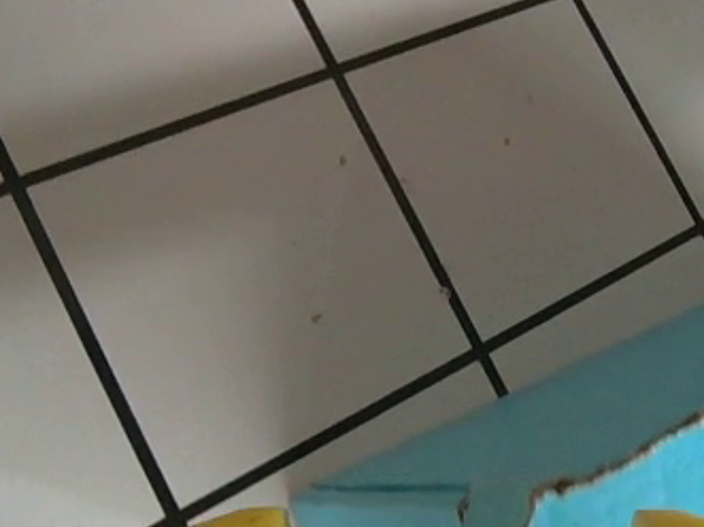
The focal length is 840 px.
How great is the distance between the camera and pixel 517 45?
289 mm

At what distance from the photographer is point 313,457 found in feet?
0.79

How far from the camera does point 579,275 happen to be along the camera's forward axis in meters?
0.27

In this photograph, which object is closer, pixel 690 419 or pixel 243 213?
pixel 690 419

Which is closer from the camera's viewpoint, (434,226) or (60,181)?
(60,181)

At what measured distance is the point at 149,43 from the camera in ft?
0.84

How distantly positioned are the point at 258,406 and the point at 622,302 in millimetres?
125

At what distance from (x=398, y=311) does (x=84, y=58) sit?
0.12 meters

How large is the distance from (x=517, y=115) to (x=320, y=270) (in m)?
0.09

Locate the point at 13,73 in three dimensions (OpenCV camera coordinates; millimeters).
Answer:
(-94, -54, 246)

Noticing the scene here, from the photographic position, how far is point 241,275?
0.25 meters

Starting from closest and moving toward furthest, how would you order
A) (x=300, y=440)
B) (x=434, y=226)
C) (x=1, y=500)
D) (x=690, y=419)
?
(x=690, y=419), (x=1, y=500), (x=300, y=440), (x=434, y=226)

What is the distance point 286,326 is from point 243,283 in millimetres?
17

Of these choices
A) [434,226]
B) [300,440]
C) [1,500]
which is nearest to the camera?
[1,500]

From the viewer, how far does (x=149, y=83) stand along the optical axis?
254 millimetres

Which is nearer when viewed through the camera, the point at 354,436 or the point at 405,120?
the point at 354,436

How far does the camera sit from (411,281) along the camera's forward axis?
0.852 feet

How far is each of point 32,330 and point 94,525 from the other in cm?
5.3

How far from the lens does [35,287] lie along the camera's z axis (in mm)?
234

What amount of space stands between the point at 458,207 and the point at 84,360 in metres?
0.12

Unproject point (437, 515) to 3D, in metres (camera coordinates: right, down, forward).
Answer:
(0.015, 0.043, 0.145)

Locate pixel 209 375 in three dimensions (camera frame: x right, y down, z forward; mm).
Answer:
(-39, 31, 239)

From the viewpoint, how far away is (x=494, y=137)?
0.915 ft
